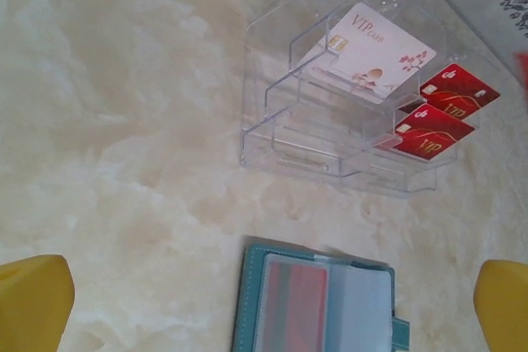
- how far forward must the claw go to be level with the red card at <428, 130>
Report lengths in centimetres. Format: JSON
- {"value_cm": 22.5}
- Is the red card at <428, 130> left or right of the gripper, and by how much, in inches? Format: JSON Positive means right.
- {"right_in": 4.9}
